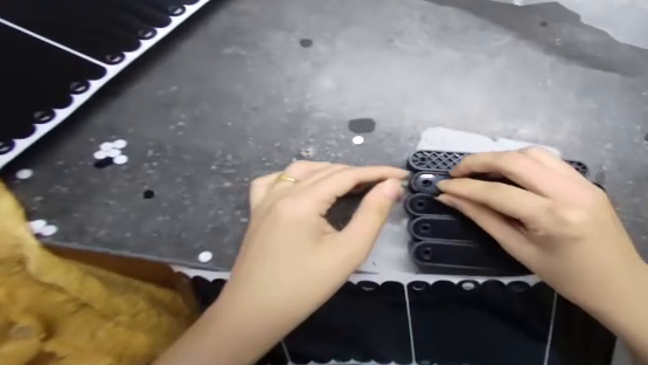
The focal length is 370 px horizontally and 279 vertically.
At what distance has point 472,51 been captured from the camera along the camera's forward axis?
289mm

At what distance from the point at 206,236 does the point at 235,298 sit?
9.9 centimetres

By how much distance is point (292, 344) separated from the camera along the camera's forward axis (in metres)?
0.375

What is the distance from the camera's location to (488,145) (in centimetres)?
28.1

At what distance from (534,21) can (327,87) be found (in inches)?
8.35

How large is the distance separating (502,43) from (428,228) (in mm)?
223

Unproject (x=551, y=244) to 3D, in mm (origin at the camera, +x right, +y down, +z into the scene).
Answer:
(116, 44, 178)

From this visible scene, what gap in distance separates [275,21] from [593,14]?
26.7 cm

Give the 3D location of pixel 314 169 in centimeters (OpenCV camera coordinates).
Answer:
(-0.4, -1.2, 26.4)

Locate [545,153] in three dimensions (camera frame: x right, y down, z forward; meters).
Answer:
(0.131, -0.020, 0.198)

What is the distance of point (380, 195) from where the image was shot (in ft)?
0.795

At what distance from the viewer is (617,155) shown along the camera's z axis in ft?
0.877

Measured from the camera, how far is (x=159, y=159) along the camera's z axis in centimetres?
32.3

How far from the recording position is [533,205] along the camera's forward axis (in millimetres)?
179

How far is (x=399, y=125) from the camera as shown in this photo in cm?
29.6

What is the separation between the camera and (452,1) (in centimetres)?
29.5
